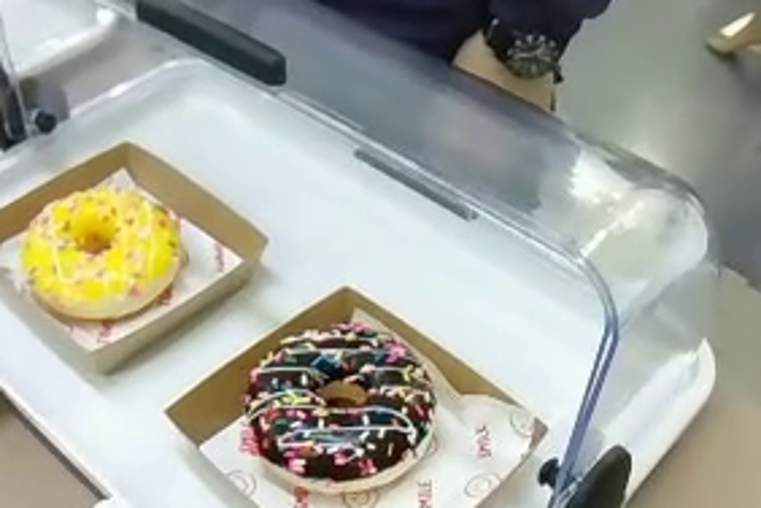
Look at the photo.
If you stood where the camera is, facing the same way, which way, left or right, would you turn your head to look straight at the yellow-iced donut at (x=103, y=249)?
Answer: left
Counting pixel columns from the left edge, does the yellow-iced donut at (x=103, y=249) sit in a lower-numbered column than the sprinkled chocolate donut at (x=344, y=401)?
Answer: yes
